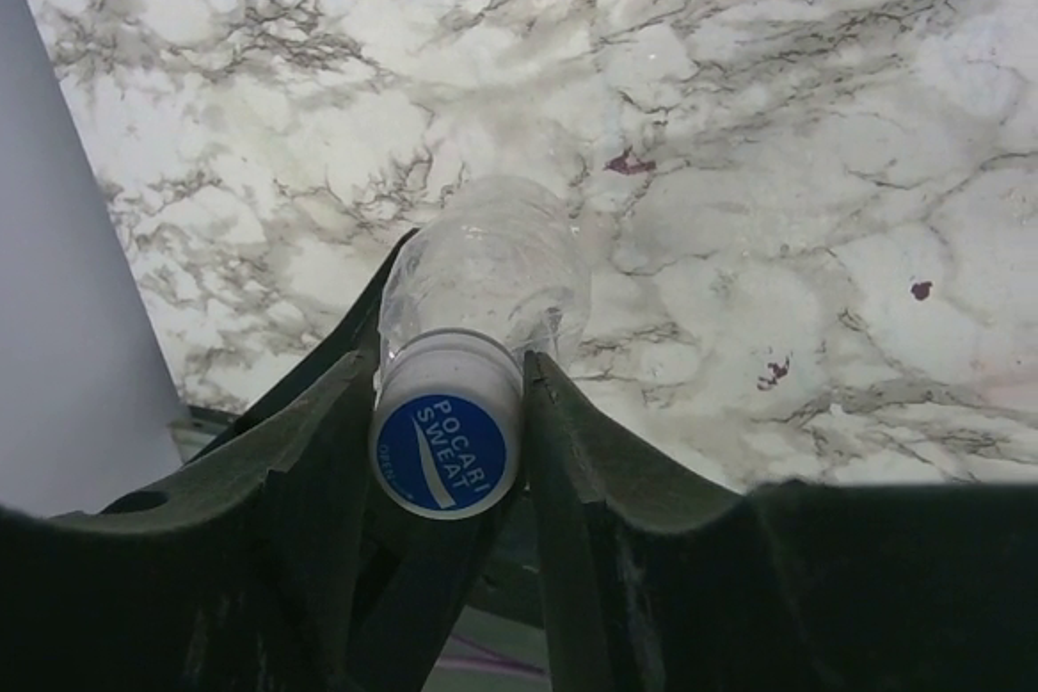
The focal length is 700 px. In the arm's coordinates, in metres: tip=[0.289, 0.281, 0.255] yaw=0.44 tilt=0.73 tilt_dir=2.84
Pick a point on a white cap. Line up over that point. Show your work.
White cap: pixel (447, 413)
Spot straight below the gripper: (521, 316)
Error right in the image ≈ 0.013 m (measured parallel to the ground, though from here the point appears left of the landing spot)
Error up in the image ≈ 0.004 m
Image right, in the arm's axes = (cos(yaw), sin(yaw)) = (cos(0.44), sin(0.44)) = (0.905, 0.426)
Image up, in the arm's axes = (-sin(yaw), cos(yaw)) = (-0.426, 0.905)
Move = error right × image right + error up × image up = 0.013 × (0.905, 0.426) + 0.004 × (-0.426, 0.905) = (0.010, 0.009) m
Goal = tip + move = (0.289, 0.281) + (0.010, 0.009) = (0.299, 0.290) m
Length of the move = √(0.010² + 0.009²) = 0.013 m
Already lined up (within 0.02 m)? 0.013 < 0.02, so yes
